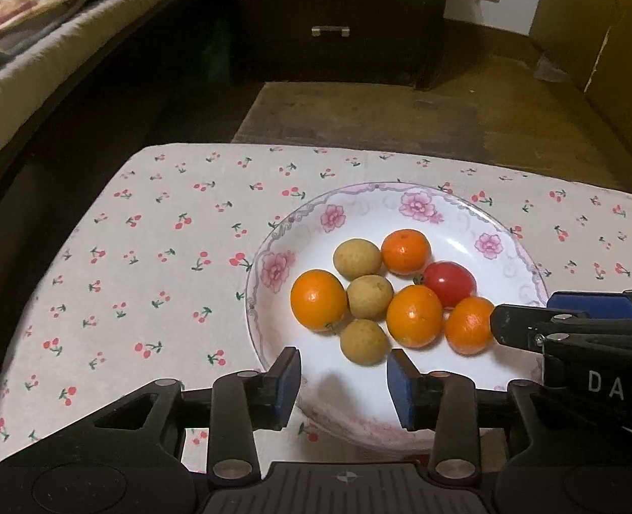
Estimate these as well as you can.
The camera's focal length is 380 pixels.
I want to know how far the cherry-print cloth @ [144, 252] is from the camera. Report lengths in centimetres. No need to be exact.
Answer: around 28 cm
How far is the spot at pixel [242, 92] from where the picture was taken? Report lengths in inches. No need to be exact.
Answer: around 36 in
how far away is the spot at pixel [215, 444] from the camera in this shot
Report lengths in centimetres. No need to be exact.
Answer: around 7 cm
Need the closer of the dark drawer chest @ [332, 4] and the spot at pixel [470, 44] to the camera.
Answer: the dark drawer chest @ [332, 4]
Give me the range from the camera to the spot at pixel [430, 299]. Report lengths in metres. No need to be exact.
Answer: around 0.21 m
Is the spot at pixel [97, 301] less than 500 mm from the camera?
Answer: yes
